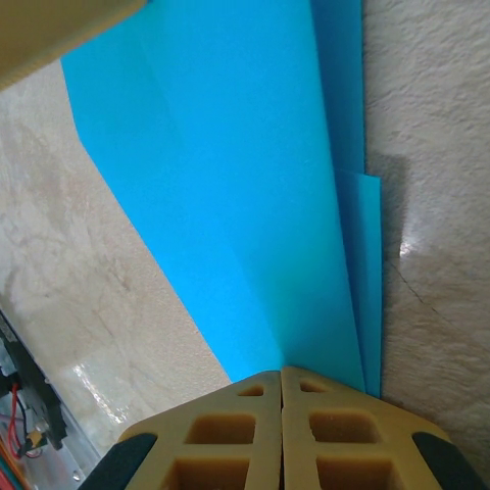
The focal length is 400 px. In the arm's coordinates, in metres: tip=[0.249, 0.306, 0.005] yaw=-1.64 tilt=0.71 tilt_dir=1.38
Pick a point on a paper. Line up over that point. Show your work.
Paper: at (234, 184)
Spot straight below the gripper: (287, 386)
Offset right in the picture ≈ -0.010 m
Offset up in the picture ≈ 0.047 m
Picture right, in the arm's axes = (cos(yaw), sin(yaw)) = (cos(-1.64), sin(-1.64)) = (-0.069, -0.998)
Picture up, in the arm's axes = (-sin(yaw), cos(yaw)) = (0.998, -0.069)
Move = offset right × picture right + offset up × picture up = -0.010 × (-0.069, -0.998) + 0.047 × (0.998, -0.069) = (0.048, 0.007) m
New position = tip + move = (0.249, 0.306) + (0.048, 0.007) = (0.297, 0.313) m
Length of the move = √(0.048² + 0.007²) = 0.049 m
Lined up before moving (within 0.02 m)? 0.049 ≥ 0.02, so no
